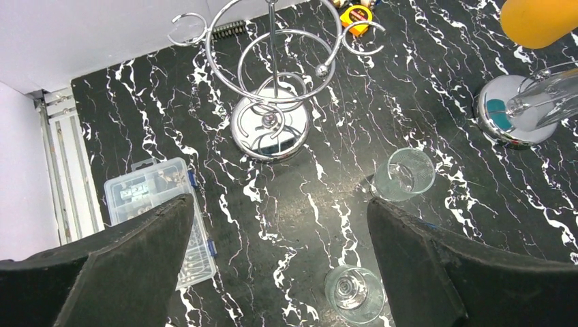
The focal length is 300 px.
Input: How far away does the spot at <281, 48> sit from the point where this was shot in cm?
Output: 60.0
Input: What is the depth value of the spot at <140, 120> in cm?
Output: 55.7
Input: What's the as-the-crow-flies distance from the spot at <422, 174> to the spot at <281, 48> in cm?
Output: 37.0
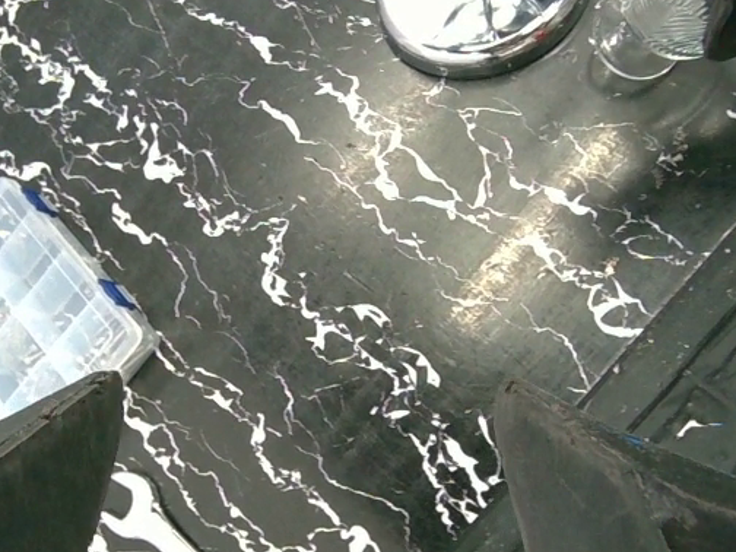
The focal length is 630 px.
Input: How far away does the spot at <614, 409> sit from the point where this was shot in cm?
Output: 38.0
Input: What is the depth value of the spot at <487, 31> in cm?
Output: 43.2
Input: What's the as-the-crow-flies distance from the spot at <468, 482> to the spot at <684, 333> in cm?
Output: 15.3
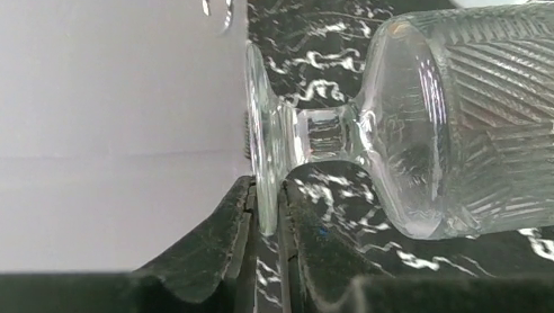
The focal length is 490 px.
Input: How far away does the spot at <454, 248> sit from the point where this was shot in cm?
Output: 47.3
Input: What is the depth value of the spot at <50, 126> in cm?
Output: 65.7
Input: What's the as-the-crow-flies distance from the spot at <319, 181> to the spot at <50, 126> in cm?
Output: 37.2
